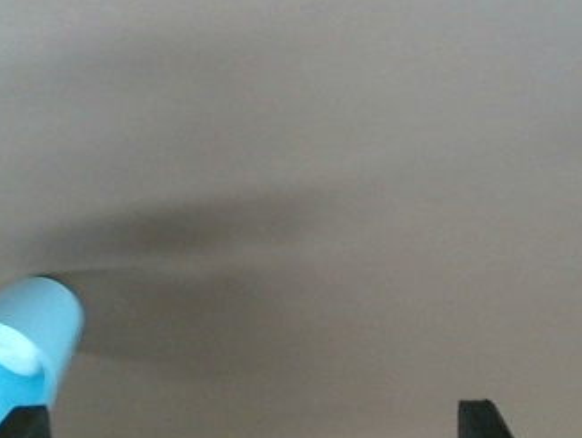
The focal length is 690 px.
Query: i need the depth for the surface at column 195, row 324
(in inches) Tell me briefly.
Result: Looks like 19.7 inches.
Query: Need depth of the surface at column 415, row 224 from the camera. (in inches) Tell me briefly.
Result: 18.2 inches.
Query: What's the distance to the surface at column 313, row 138 from the camera position? (in inches) Tell me briefly.
Result: 17.5 inches, roughly.
Query: So how far away from us is the surface at column 172, row 351 in this picture? (in inches) Tell me briefly.
Result: 20.1 inches.
Query: From this vantage point, how far off is the surface at column 477, row 113? (in inches) Tell me briefly.
Result: That's 16.9 inches.
